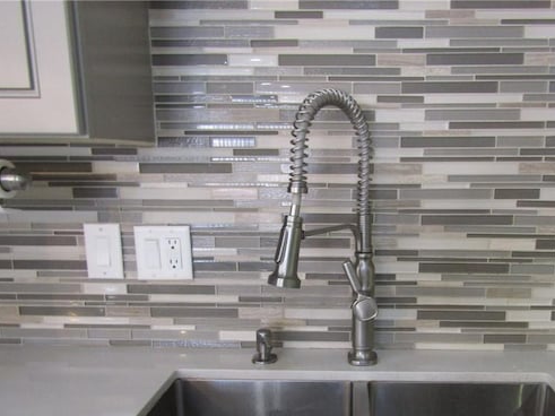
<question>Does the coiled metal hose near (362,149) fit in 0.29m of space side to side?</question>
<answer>Yep</answer>
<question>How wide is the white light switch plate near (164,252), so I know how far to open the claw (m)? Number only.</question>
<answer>0.116</answer>
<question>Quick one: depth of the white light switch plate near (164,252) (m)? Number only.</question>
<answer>1.193</answer>
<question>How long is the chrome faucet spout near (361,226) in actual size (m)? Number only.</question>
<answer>0.462</answer>
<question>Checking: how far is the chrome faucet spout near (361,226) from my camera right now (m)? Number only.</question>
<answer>1.095</answer>
